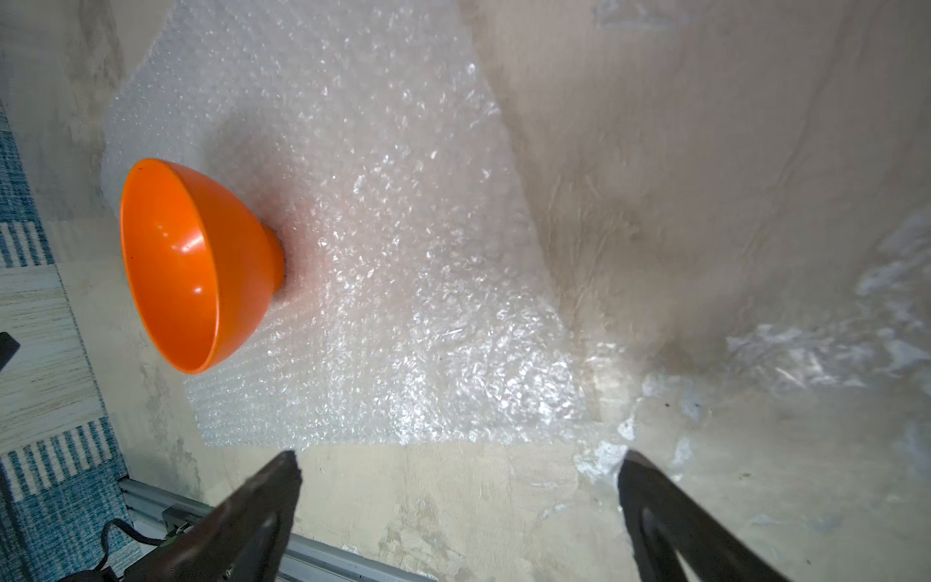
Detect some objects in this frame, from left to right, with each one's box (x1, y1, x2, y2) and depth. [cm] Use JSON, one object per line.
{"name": "clear bubble wrap sheet", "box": [102, 0, 586, 448], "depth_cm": 17.9}
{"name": "orange bowl", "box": [120, 159, 284, 374], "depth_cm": 23.2}

